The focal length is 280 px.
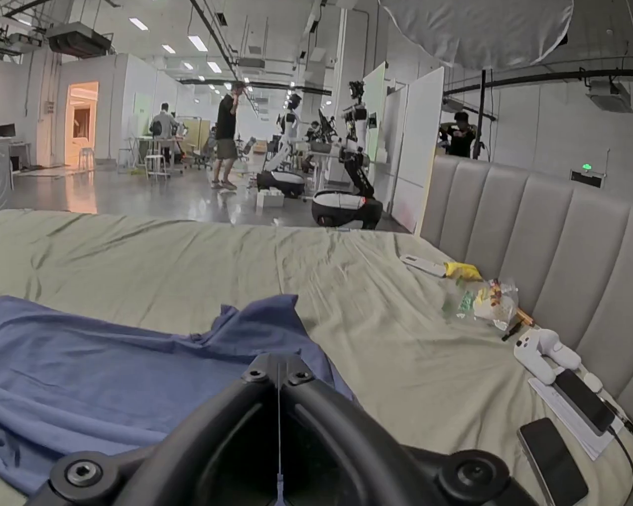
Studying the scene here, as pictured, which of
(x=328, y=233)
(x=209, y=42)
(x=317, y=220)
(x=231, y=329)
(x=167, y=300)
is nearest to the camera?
(x=231, y=329)

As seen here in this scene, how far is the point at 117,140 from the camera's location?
5251 millimetres

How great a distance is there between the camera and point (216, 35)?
5648 millimetres

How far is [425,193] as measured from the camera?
3.680ft

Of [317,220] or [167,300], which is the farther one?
[317,220]

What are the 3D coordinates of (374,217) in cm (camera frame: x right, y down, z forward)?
(59.4, -35.7, 282.2)

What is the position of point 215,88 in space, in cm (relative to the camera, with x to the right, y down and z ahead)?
(-247.5, -419.2, 606.7)

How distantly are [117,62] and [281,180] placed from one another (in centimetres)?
550.0

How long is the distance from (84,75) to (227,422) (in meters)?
8.325

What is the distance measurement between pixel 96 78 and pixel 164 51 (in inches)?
77.97

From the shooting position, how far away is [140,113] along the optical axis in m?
5.570

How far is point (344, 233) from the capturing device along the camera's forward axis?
1.079m

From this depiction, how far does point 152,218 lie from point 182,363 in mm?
773

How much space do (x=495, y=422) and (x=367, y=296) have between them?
15.06 inches

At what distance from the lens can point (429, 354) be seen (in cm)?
46.1

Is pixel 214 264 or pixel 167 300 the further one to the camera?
pixel 214 264

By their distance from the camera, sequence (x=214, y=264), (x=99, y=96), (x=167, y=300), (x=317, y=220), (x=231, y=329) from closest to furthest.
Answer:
(x=231, y=329) < (x=167, y=300) < (x=214, y=264) < (x=317, y=220) < (x=99, y=96)

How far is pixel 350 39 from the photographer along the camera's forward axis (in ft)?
16.034

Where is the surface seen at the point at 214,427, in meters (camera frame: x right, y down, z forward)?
(-0.025, 0.046, 0.062)

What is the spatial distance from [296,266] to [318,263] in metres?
0.071

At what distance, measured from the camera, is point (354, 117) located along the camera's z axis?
2.482 metres

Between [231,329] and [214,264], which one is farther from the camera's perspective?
[214,264]

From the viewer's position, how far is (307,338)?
1.443ft
